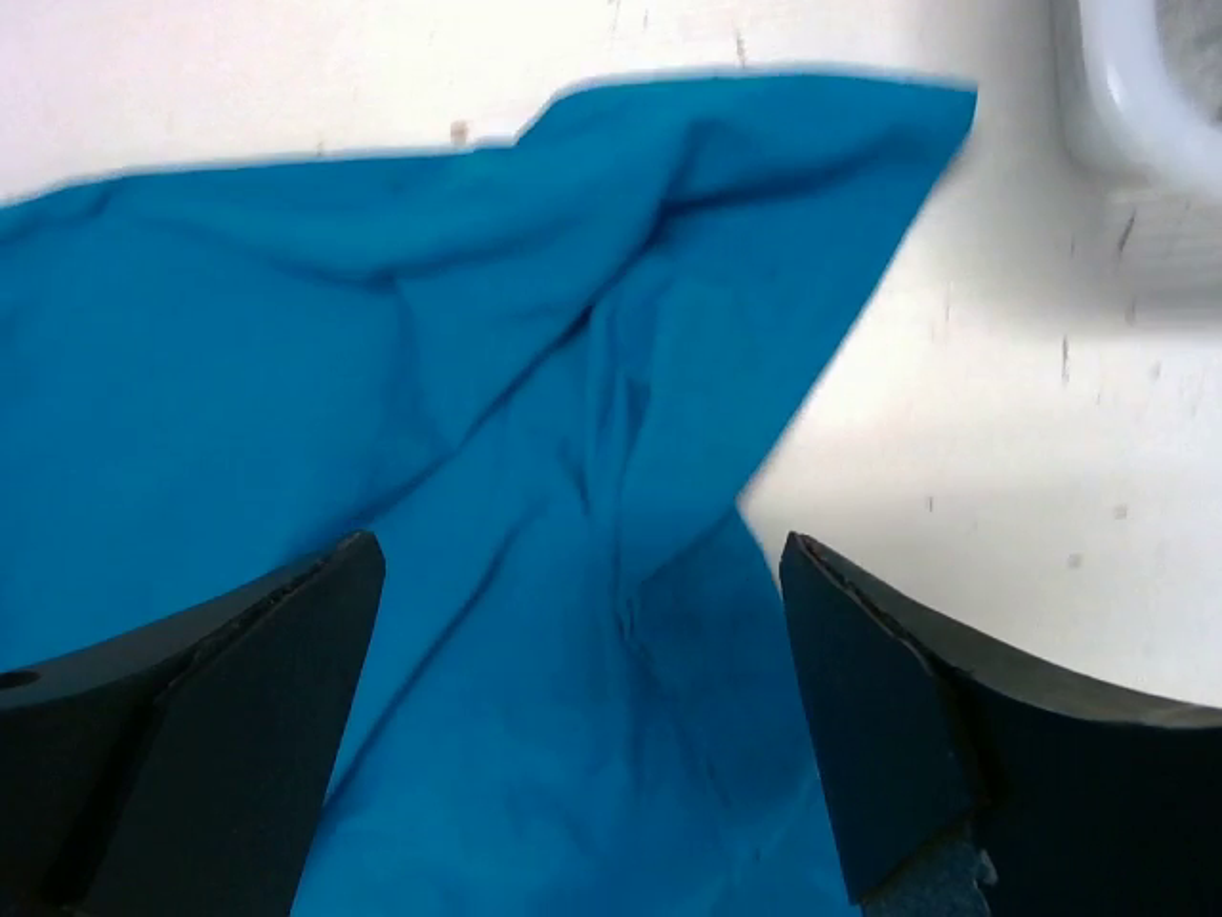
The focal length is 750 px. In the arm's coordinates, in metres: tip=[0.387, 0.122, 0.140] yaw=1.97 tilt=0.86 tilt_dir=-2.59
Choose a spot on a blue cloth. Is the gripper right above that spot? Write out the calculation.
Blue cloth: at (524, 358)
Going straight down, the gripper lands at: (652, 503)
Gap right in the picture ≈ -0.046 m
Gap up in the picture ≈ 0.052 m
Picture right, in the arm's axes = (cos(yaw), sin(yaw)) = (cos(1.97), sin(1.97)) = (-0.389, 0.921)
Picture up, in the arm's axes = (-sin(yaw), cos(yaw)) = (-0.921, -0.389)
Move = gap right · picture right + gap up · picture up = -0.046 · (-0.389, 0.921) + 0.052 · (-0.921, -0.389) = (-0.030, -0.063) m
Target = tip + move = (0.387, 0.122) + (-0.030, -0.063) = (0.357, 0.059) m
Length of the move = √((-0.030)² + (-0.063)²) = 0.070 m
Lined up (within 0.02 m)? 0.070 ≥ 0.02, so no
